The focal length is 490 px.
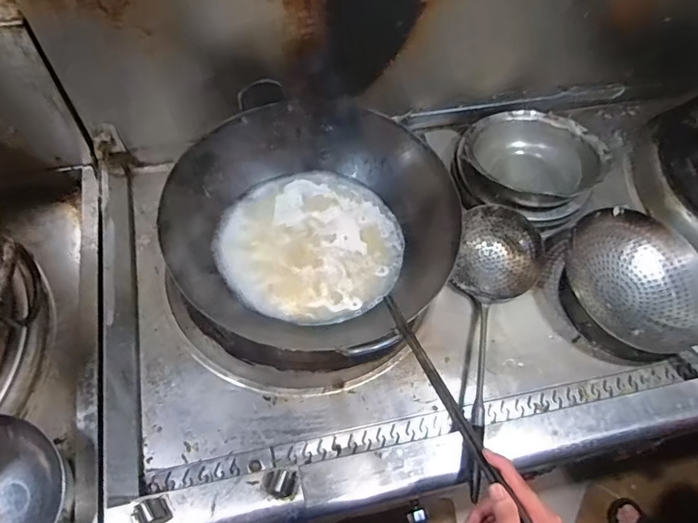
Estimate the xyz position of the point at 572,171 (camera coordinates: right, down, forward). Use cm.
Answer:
(49.0, -19.4, 111.6)

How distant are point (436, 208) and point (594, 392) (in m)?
0.454

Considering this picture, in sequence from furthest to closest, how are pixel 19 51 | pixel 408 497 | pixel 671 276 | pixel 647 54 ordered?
pixel 647 54 > pixel 671 276 > pixel 19 51 > pixel 408 497

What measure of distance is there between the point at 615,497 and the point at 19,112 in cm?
188.0

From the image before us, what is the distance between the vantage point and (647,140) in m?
1.235

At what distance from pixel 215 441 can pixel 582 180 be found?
91.5 cm

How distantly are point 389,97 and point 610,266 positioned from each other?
0.582m

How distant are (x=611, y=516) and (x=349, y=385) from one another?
3.882 feet

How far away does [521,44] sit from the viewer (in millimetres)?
1087

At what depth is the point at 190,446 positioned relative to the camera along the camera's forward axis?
79.8cm

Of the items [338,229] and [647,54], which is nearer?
[338,229]

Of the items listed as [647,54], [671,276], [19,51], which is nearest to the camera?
[19,51]

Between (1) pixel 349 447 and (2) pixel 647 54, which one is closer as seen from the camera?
(1) pixel 349 447

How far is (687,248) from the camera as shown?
102.4cm

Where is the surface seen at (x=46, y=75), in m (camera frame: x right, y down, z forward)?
(-0.534, -0.324, 0.901)

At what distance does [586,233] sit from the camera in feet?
3.346

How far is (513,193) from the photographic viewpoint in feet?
3.392

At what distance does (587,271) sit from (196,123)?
2.780 feet

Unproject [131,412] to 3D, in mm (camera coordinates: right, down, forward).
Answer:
(-365, 255, 804)

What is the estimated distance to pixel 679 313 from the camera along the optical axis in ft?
3.221

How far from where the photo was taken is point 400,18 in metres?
0.949

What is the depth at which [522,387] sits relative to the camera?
0.898 metres

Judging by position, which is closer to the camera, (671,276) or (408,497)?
(408,497)
